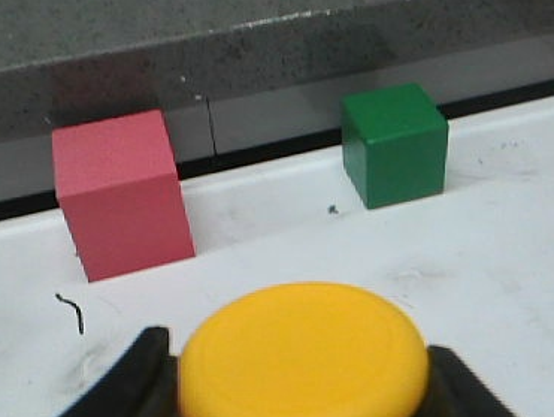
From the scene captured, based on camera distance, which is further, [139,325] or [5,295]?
[5,295]

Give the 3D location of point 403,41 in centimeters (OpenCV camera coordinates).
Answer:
(7.6, -9.9, 43.6)

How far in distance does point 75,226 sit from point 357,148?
0.159 meters

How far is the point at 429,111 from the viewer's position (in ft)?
1.345

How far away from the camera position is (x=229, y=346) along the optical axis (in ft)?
0.366

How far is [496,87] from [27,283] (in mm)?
316

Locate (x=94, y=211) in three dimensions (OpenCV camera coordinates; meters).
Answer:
(-0.091, 0.002, 0.369)

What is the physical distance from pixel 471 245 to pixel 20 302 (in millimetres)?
243

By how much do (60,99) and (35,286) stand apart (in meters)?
0.102

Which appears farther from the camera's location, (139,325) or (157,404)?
(139,325)

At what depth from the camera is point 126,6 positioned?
0.434m

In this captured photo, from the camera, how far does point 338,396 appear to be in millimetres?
101

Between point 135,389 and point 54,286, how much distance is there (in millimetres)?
318

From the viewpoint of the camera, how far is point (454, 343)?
1.139 feet

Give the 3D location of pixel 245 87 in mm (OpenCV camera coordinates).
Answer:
(-18, -70, 429)

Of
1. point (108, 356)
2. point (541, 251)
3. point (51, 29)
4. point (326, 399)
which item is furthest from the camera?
point (51, 29)

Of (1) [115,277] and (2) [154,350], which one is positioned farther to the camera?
(1) [115,277]

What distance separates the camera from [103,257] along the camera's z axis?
38.9cm

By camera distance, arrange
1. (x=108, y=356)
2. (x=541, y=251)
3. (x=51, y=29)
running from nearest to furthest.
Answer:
(x=108, y=356) → (x=541, y=251) → (x=51, y=29)

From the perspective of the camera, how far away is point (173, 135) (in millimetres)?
445

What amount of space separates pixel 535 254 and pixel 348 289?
0.961ft

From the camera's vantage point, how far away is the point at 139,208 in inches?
14.78

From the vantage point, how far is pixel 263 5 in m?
0.423
